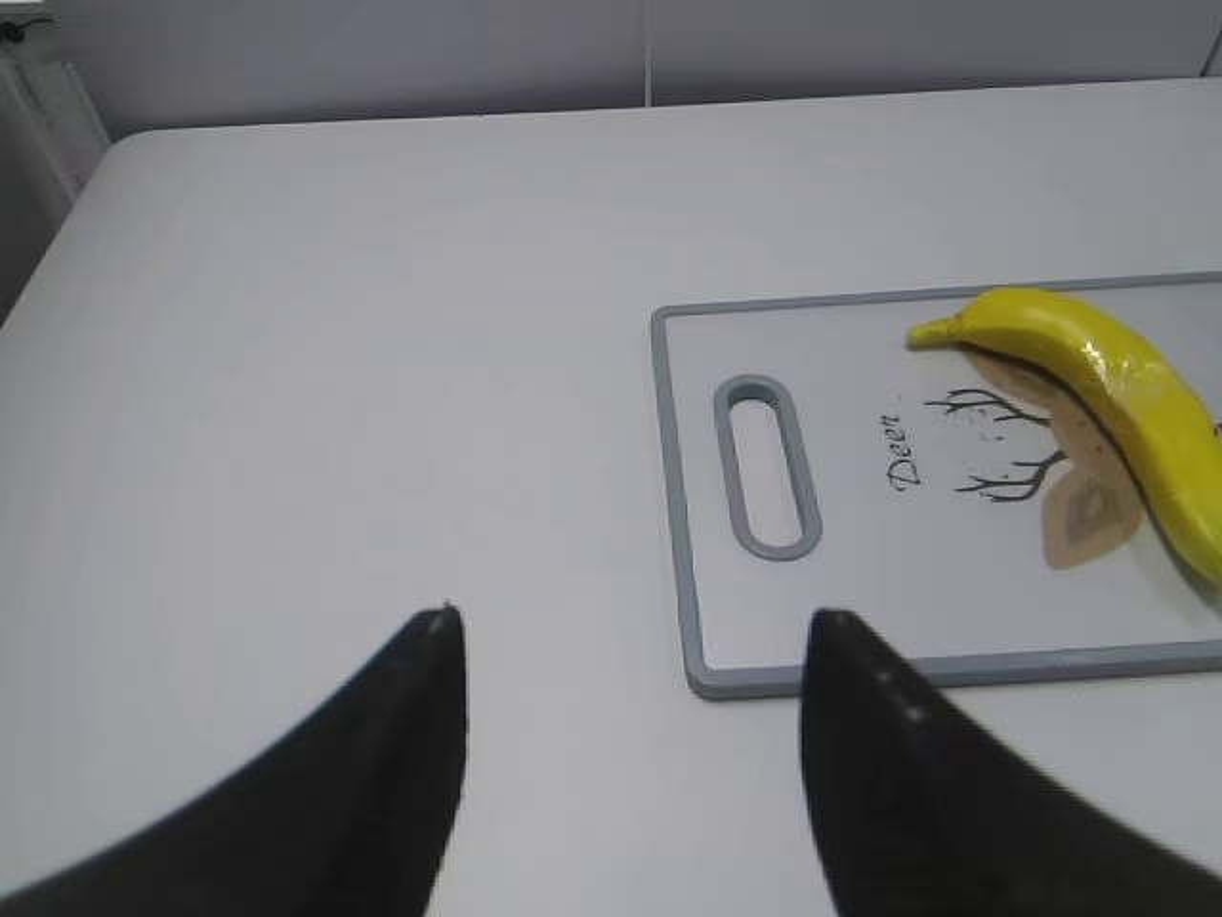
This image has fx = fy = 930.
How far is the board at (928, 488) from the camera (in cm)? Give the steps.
Actual size ≈ 21.0 cm
Opposite edges: (670, 505), (1129, 476)
Size in pixels = sqrt((1129 - 670)^2 + (505 - 476)^2) = 460 px
Depth = focal length * actual size / size in pixels = 930 * 21.0 / 460 = 42.5 cm
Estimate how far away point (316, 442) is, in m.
0.486
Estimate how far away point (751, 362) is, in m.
0.499
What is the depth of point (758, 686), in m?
0.377
